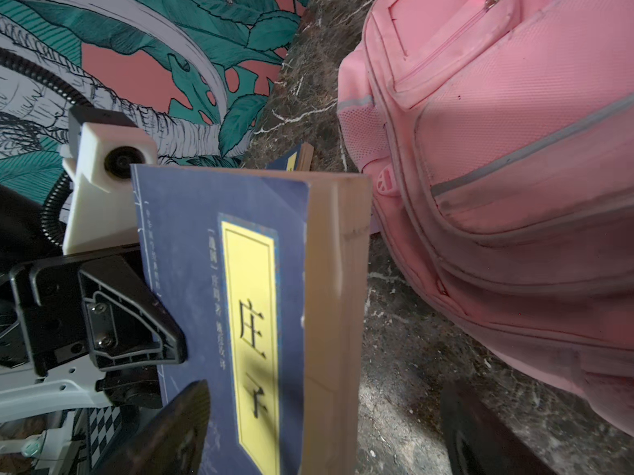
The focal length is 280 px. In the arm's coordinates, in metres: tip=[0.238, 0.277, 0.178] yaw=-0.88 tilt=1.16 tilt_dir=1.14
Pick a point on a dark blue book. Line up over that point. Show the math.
Dark blue book: pixel (255, 240)
Spot straight below the gripper: (319, 396)
Error right in the image ≈ 0.011 m (measured in the arm's xy plane; from this camera angle, the point appears left of the landing spot)
Error up in the image ≈ 0.038 m
Image right, in the arm's axes = (cos(yaw), sin(yaw)) = (cos(-0.88), sin(-0.88)) = (0.637, -0.771)
Image up, in the arm's axes = (-sin(yaw), cos(yaw)) = (0.771, 0.637)
Move = error right * image right + error up * image up = 0.011 * (0.637, -0.771) + 0.038 * (0.771, 0.637) = (0.036, 0.016) m
Target = tip + move = (0.238, 0.277) + (0.036, 0.016) = (0.274, 0.293) m
Distance to move = sqrt(0.036^2 + 0.016^2) = 0.039 m
Lined up to begin with (within 0.02 m)? 0.039 >= 0.02, so no
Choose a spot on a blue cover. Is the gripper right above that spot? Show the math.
Blue cover: pixel (184, 200)
Spot straight below the gripper: (319, 396)
Error right in the image ≈ -0.028 m
Error up in the image ≈ 0.066 m
Image right, in the arm's axes = (cos(yaw), sin(yaw)) = (cos(-0.88), sin(-0.88)) = (0.637, -0.771)
Image up, in the arm's axes = (-sin(yaw), cos(yaw)) = (0.771, 0.637)
Move = error right * image right + error up * image up = -0.028 * (0.637, -0.771) + 0.066 * (0.771, 0.637) = (0.033, 0.064) m
Target = tip + move = (0.238, 0.277) + (0.033, 0.064) = (0.271, 0.341) m
Distance to move = sqrt(0.033^2 + 0.064^2) = 0.072 m
Lined up (within 0.02 m)? 0.072 >= 0.02, so no
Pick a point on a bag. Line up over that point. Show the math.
Bag: pixel (528, 102)
Spot straight below the gripper: (319, 396)
Error right in the image ≈ 0.091 m
Error up in the image ≈ 0.158 m
Image right, in the arm's axes = (cos(yaw), sin(yaw)) = (cos(-0.88), sin(-0.88)) = (0.637, -0.771)
Image up, in the arm's axes = (-sin(yaw), cos(yaw)) = (0.771, 0.637)
Move = error right * image right + error up * image up = 0.091 * (0.637, -0.771) + 0.158 * (0.771, 0.637) = (0.180, 0.030) m
Target = tip + move = (0.238, 0.277) + (0.180, 0.030) = (0.418, 0.307) m
Distance to move = sqrt(0.180^2 + 0.030^2) = 0.182 m
Lined up to begin with (within 0.02 m)? 0.182 >= 0.02, so no
